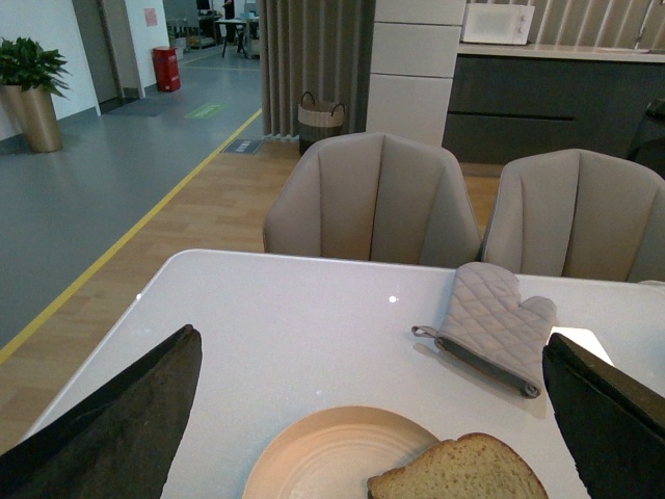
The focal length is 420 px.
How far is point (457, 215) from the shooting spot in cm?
85.0

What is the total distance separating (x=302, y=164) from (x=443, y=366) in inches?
20.40

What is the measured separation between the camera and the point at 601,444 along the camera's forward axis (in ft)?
0.265

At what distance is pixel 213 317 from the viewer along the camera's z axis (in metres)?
0.657

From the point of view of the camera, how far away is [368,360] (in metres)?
0.578

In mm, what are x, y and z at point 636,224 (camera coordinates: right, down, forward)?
(639, -66, 862)

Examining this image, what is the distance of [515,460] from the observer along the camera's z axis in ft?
1.292

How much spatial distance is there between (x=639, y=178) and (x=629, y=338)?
0.409 metres

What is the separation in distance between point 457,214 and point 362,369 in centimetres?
43.2

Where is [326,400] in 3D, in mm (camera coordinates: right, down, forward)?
(-7, 182, 518)

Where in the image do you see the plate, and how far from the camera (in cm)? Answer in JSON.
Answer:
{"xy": [323, 457], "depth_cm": 44.0}

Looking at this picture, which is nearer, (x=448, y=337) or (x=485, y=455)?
(x=485, y=455)

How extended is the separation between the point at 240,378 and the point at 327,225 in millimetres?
457

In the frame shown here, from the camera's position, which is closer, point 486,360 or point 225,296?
point 486,360

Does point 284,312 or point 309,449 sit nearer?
point 309,449

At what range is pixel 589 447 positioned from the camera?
0.275 ft

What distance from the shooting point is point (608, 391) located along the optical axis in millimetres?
79

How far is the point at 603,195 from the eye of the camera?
0.860 meters
